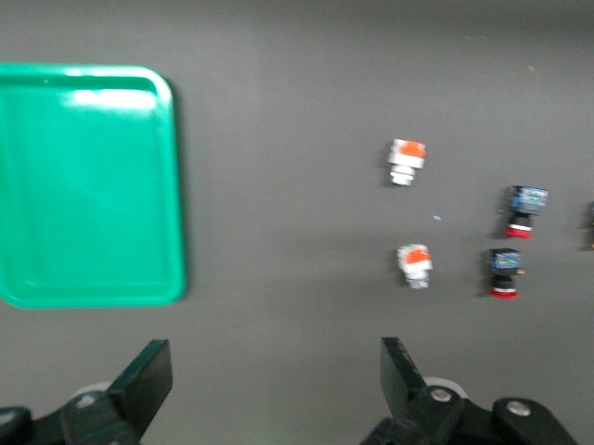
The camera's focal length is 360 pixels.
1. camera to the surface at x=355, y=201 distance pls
54.4 centimetres.
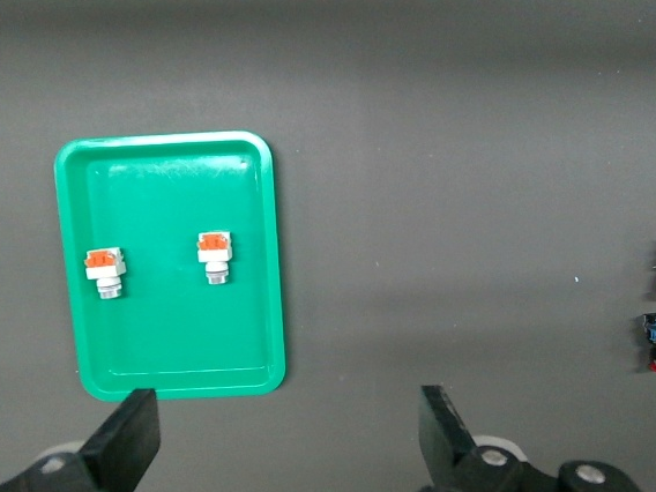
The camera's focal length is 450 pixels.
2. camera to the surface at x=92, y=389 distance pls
56.7 centimetres.
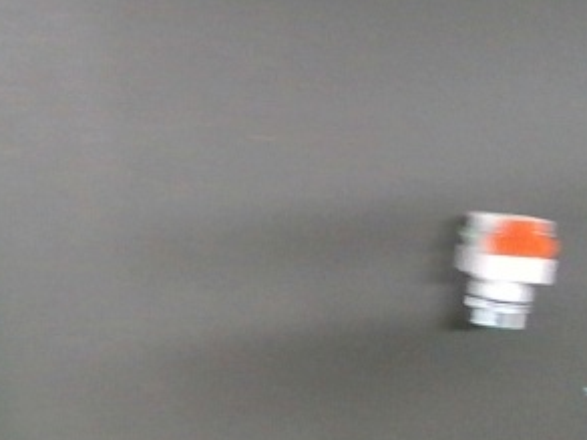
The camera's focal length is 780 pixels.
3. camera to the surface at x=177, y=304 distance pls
43.4 centimetres.
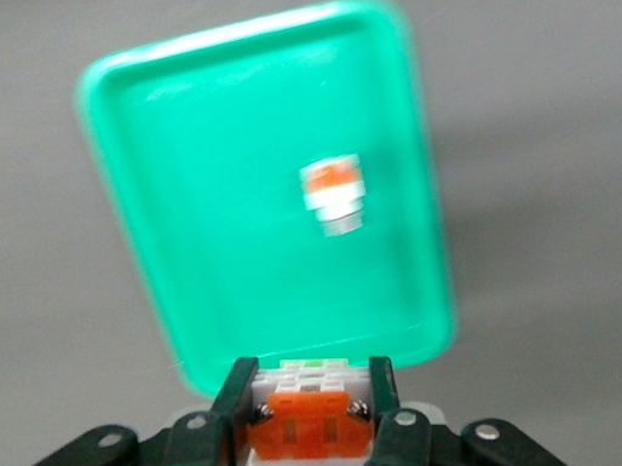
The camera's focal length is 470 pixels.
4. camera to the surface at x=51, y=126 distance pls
42.6 centimetres.
